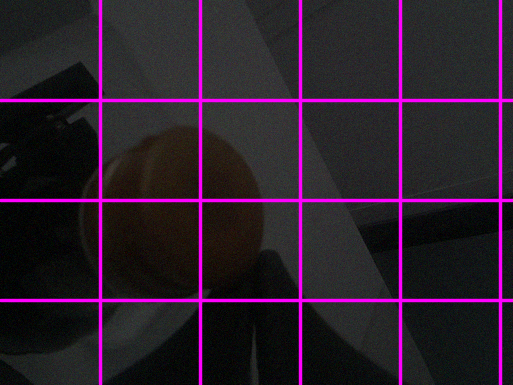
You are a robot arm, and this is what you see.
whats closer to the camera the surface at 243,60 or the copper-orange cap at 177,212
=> It's the copper-orange cap at 177,212.
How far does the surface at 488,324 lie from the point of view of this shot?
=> Maybe 87.8 cm.
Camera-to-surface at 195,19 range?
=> Roughly 52.4 cm from the viewpoint.
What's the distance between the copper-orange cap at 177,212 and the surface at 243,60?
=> Estimated: 53.0 cm.
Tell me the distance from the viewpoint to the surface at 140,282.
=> Its depth is about 8.8 cm.
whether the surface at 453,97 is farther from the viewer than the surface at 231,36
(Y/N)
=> Y.
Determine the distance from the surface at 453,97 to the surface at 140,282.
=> approx 101.1 cm
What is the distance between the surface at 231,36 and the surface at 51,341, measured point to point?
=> Somewhere around 51.0 cm.
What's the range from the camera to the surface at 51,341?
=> I'd say 14.2 cm.
